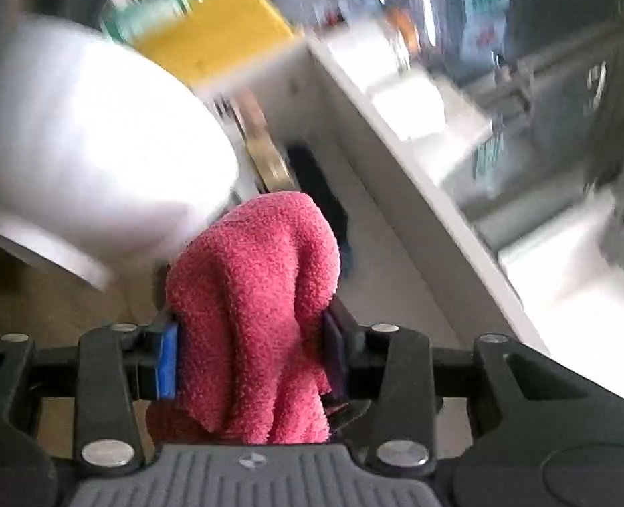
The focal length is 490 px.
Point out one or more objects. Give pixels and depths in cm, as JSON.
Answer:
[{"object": "soft pink cloth", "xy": [260, 310], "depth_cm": 13.2}]

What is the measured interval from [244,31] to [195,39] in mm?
70

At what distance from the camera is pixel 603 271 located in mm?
3180

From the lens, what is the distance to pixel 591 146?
2.413m

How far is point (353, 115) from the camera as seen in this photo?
559 millimetres

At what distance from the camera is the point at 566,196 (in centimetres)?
274.8

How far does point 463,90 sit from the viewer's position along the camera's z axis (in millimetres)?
1734

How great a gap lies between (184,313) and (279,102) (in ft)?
1.750

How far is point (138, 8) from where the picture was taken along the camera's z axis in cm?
58.8

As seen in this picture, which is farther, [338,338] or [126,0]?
[126,0]

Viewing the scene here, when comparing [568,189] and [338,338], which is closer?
[338,338]

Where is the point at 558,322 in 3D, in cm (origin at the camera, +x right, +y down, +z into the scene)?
(168.6, 50.3, 310.6)

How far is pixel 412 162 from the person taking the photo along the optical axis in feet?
1.459

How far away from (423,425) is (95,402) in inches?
1.97

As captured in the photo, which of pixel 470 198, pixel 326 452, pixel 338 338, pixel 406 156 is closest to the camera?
pixel 326 452

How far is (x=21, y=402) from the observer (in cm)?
7.1

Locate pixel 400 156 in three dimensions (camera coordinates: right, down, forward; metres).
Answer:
(0.084, -0.088, 0.454)

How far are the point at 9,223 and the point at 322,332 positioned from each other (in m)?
0.116
